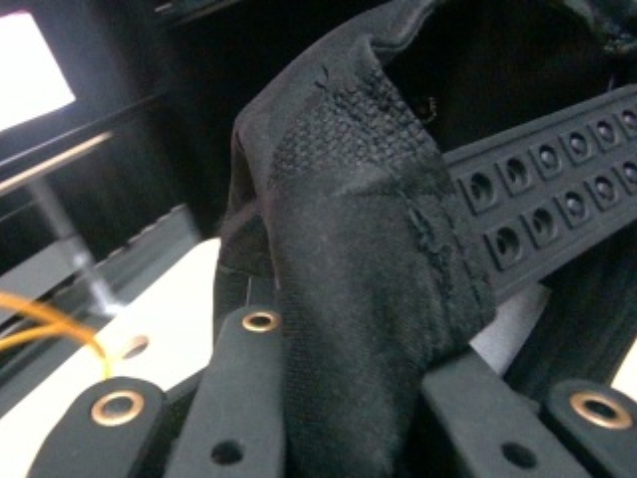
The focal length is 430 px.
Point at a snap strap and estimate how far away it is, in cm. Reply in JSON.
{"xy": [568, 188], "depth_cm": 9.3}
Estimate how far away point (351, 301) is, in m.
0.061
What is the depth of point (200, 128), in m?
1.367
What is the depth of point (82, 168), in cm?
223.6
